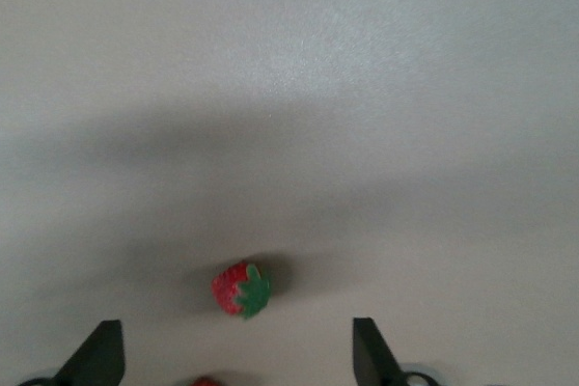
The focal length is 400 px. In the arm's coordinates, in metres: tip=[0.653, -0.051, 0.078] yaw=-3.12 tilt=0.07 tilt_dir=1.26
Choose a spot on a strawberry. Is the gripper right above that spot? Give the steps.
Strawberry: pixel (240, 290)
Where the gripper would land: (249, 254)
Offset right in the picture: about -0.004 m
Offset up in the picture: about -0.015 m
Picture right, in the arm's axes = (cos(yaw), sin(yaw)) = (cos(-3.12), sin(-3.12)) = (-1.000, -0.022)
Picture up, in the arm's axes = (-sin(yaw), cos(yaw)) = (0.022, -1.000)
Move = offset right * picture right + offset up * picture up = -0.004 * (-1.000, -0.022) + (-0.015) * (0.022, -1.000) = (0.004, 0.015) m
New position = tip + move = (0.653, -0.051) + (0.004, 0.015) = (0.657, -0.036) m
Length of the move = sqrt(0.004^2 + 0.015^2) = 0.016 m
Lined up (within 0.02 m)? 0.016 < 0.02, so yes
